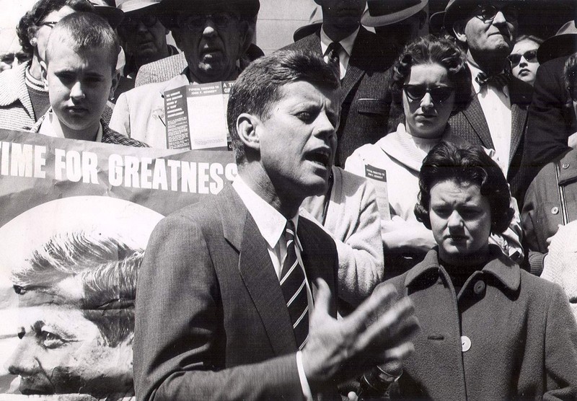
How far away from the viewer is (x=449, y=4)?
3416mm

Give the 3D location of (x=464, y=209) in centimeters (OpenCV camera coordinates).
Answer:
(58, 3, 274)

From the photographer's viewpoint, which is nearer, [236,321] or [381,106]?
[236,321]

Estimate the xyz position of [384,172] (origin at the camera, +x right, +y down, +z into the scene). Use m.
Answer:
(0.35, -0.10, 3.07)

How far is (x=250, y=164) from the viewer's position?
2271 millimetres

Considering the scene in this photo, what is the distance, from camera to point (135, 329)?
6.39ft

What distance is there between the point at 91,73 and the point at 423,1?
4.56ft

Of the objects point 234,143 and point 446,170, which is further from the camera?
point 446,170

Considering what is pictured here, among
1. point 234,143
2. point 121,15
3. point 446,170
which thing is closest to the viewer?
point 234,143

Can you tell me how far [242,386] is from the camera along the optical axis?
72.6 inches

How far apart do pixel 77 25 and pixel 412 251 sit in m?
1.46

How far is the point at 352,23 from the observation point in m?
3.33

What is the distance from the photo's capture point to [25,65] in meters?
3.23

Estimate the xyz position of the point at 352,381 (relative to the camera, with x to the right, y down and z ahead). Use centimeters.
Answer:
(19, 55, 252)

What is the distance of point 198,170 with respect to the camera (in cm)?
300

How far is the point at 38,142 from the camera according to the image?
296cm

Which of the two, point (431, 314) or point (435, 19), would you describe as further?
point (435, 19)

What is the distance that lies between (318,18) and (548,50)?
3.18 ft

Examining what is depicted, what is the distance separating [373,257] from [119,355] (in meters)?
0.93

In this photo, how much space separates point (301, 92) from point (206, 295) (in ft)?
2.12

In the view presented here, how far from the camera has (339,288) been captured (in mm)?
2701

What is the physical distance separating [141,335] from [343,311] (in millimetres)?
990

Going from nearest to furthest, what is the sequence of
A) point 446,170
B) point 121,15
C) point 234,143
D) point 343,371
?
point 343,371, point 234,143, point 446,170, point 121,15
